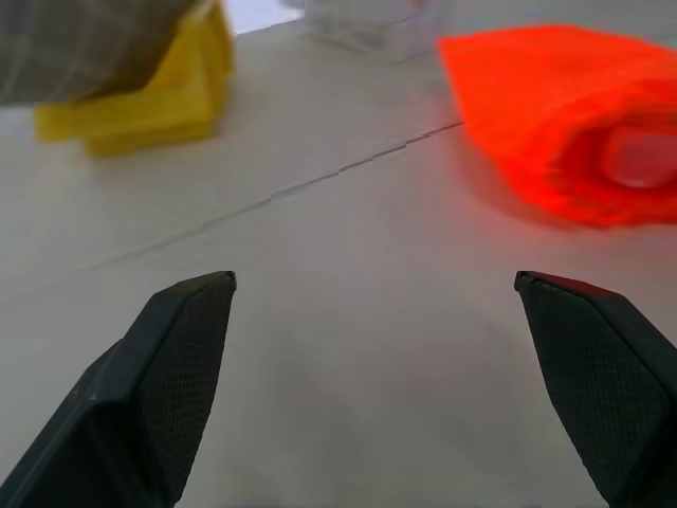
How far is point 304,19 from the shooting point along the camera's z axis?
1.581 feet

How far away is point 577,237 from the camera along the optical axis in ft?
0.58

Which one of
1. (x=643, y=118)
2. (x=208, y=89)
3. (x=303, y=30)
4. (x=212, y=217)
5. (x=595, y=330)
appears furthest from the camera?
(x=303, y=30)

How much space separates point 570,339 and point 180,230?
194 millimetres

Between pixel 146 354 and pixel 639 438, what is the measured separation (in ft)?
0.25

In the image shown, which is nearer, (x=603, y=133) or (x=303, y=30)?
(x=603, y=133)

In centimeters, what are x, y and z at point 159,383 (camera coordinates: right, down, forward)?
(-2.7, 2.0, 6.3)

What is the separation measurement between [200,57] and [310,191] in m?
0.14

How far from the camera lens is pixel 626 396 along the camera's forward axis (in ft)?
0.21

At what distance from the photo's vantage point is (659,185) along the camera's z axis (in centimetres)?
18.0

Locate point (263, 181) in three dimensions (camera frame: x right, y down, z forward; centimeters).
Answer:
(-4.4, -4.4, 24.9)

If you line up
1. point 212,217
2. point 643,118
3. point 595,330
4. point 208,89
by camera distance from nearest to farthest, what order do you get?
point 595,330, point 643,118, point 212,217, point 208,89

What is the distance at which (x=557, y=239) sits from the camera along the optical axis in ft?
0.58

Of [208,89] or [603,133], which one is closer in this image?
[603,133]

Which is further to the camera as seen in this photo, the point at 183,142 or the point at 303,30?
the point at 303,30

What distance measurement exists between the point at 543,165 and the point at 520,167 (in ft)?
0.04

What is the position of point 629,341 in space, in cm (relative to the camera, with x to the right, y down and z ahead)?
(4.6, 1.4, 6.5)

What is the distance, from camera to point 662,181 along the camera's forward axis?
0.588 ft

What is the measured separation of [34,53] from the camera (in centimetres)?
21.2

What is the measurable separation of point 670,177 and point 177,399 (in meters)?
0.21

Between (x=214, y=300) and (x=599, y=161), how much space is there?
6.93 inches

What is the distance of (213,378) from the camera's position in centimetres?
8.6

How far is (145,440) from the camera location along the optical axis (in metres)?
0.06
